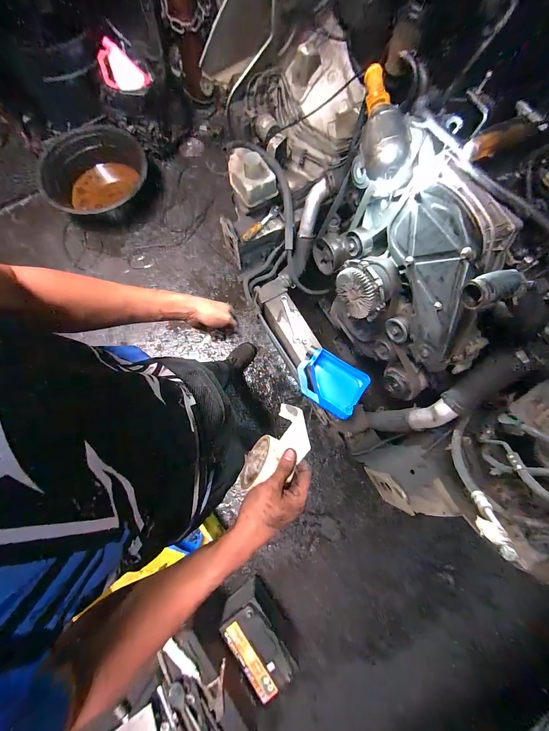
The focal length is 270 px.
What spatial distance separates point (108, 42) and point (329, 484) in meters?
2.46

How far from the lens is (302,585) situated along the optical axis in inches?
48.30

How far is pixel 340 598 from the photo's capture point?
3.811ft

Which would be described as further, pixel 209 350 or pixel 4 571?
pixel 209 350

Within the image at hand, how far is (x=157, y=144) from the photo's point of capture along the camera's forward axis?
5.650 feet

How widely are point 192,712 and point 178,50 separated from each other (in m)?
2.90

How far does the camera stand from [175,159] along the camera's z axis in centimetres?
174.6

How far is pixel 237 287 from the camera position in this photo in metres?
1.61

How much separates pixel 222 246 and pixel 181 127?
2.779 feet

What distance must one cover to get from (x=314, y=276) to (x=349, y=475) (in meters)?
1.00

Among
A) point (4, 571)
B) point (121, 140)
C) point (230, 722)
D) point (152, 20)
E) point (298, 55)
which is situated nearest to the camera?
point (4, 571)

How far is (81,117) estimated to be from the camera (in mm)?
1580

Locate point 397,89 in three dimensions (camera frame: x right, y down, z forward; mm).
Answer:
(346, -780, 766)

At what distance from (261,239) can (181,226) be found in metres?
0.91

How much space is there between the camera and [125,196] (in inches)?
63.07

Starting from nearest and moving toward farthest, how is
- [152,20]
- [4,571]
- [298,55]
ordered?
[4,571]
[298,55]
[152,20]

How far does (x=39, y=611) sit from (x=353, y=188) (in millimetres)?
981

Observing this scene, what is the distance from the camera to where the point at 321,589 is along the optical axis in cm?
119.2

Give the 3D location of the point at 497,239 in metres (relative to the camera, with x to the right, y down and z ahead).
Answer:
(0.382, -0.215, 0.465)

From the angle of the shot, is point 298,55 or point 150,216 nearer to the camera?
point 298,55

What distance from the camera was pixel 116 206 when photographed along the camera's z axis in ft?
5.16

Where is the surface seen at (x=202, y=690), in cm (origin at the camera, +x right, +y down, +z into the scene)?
(-25.6, 114.9, 96.0)

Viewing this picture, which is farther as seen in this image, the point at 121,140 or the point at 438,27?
the point at 121,140
